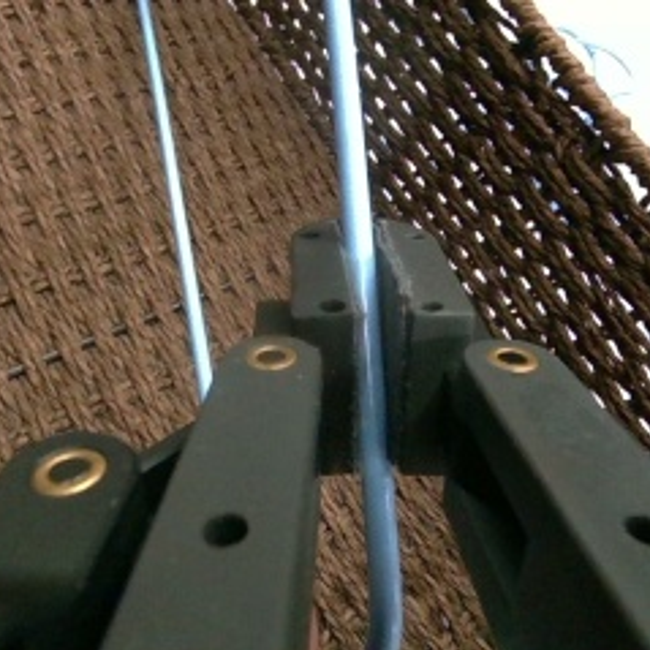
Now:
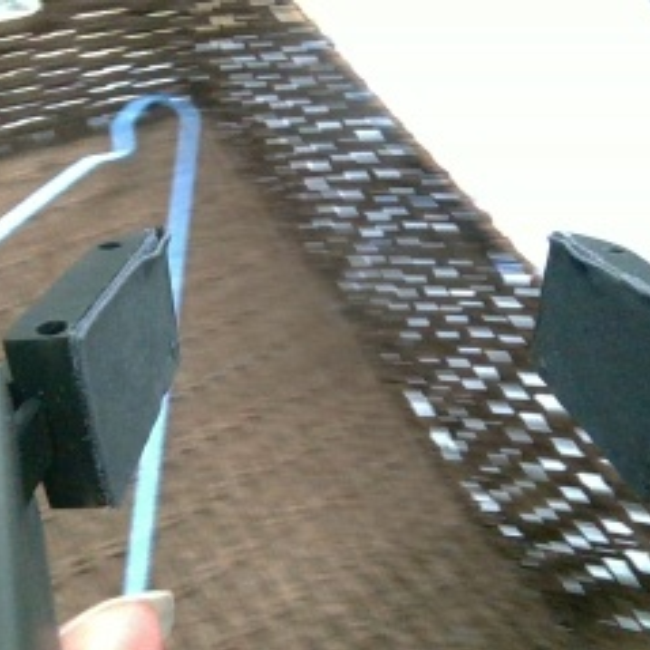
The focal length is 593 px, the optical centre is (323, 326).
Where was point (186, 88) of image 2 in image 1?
out of view
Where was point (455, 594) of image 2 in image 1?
hidden
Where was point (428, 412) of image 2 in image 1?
hidden
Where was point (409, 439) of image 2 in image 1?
hidden
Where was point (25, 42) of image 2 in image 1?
out of view
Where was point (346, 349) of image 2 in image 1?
hidden
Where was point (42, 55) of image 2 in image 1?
out of view
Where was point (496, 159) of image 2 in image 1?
hidden
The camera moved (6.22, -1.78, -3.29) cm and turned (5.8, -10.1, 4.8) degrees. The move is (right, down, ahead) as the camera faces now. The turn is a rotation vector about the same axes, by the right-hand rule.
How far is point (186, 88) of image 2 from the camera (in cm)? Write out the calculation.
Match in image 1: out of view, so can't triangulate
Depth by eye ≈ 37.0 cm
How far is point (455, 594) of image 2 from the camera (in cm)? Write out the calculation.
Match in image 1: hidden, so can't triangulate
Depth by eye ≈ 24.7 cm
